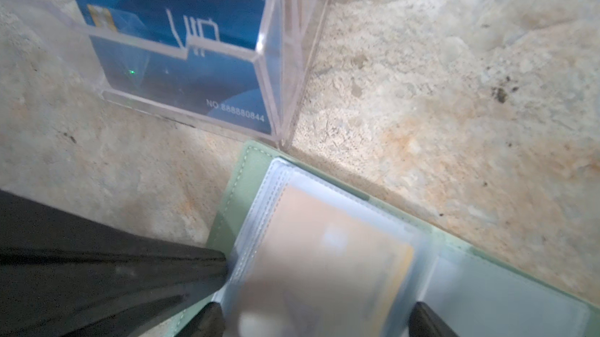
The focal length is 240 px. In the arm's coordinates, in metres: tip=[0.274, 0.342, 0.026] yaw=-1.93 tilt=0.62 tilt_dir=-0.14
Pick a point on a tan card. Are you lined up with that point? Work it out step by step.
Tan card: at (315, 263)
Spot straight below the gripper: (308, 317)
Error right in the picture ≈ 0.002 m
Error up in the picture ≈ 0.019 m
Picture right, in the arm's axes = (cos(yaw), sin(yaw)) = (cos(-1.93), sin(-1.93)) = (-0.352, -0.936)
Picture up, in the arm's axes = (-sin(yaw), cos(yaw)) = (0.936, -0.352)
Move = error right × picture right + error up × picture up = 0.002 × (-0.352, -0.936) + 0.019 × (0.936, -0.352) = (0.017, -0.009) m
New position = tip + move = (0.274, 0.342) + (0.017, -0.009) = (0.291, 0.333) m
Length of the move = √(0.017² + (-0.009)²) = 0.019 m
Lined up (within 0.02 m)? 0.019 < 0.02, so yes
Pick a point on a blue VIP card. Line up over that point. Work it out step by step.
Blue VIP card: at (165, 95)
Spot straight below the gripper: (308, 317)
Error right in the picture ≈ -0.064 m
Error up in the picture ≈ 0.086 m
Picture right, in the arm's axes = (cos(yaw), sin(yaw)) = (cos(-1.93), sin(-1.93)) = (-0.352, -0.936)
Picture up, in the arm's axes = (-sin(yaw), cos(yaw)) = (0.936, -0.352)
Move = error right × picture right + error up × picture up = -0.064 × (-0.352, -0.936) + 0.086 × (0.936, -0.352) = (0.103, 0.030) m
New position = tip + move = (0.274, 0.342) + (0.103, 0.030) = (0.377, 0.372) m
Length of the move = √(0.103² + 0.030²) = 0.107 m
Lined up already (within 0.02 m)? 0.107 ≥ 0.02, so no
